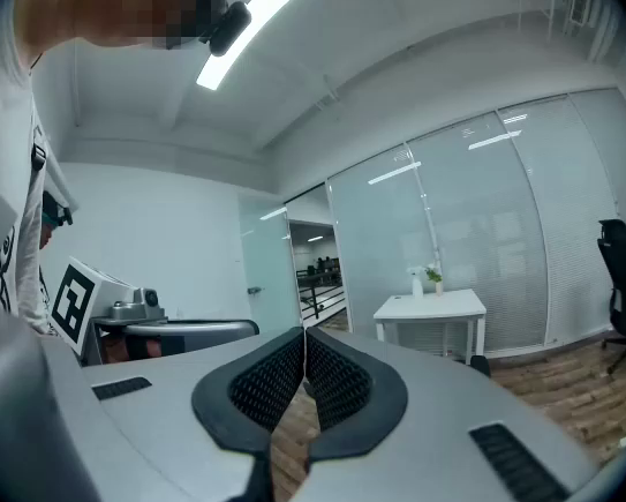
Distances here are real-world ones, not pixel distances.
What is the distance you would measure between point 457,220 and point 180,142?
3139 mm

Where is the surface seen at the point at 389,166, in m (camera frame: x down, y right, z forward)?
(-0.885, 0.820, 1.655)

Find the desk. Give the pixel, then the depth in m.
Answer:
[430, 313], 1.045 m

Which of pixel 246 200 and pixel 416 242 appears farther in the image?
pixel 246 200

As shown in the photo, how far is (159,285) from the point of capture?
128.3 cm

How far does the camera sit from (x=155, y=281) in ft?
4.12

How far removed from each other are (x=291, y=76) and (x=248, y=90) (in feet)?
1.80

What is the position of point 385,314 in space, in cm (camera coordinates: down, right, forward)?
(48.2, 54.8, 124.0)

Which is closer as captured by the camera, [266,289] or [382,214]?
[382,214]

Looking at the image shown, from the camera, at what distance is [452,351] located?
1.36m

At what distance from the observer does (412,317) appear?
109.3 centimetres

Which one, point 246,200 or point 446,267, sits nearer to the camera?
point 446,267

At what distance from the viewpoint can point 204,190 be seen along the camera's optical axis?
1.69 metres

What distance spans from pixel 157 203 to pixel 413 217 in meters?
2.53

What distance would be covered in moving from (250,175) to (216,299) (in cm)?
178.2

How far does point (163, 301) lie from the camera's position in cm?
128.7

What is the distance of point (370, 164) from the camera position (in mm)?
1775

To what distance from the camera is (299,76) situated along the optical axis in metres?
1.51
